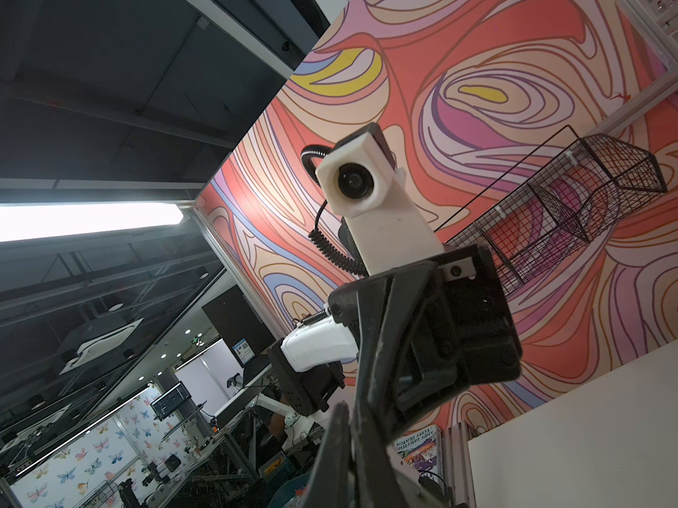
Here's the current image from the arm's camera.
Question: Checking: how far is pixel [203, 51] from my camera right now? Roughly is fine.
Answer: The depth of pixel [203, 51] is 249 centimetres.

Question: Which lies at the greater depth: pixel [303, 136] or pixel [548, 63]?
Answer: Of pixel [303, 136] and pixel [548, 63], the one with the larger depth is pixel [303, 136].

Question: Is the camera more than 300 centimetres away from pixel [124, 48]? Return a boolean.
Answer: false

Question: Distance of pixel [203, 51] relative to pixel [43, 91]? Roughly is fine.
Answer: The Euclidean distance from pixel [43, 91] to pixel [203, 51] measures 114 centimetres.

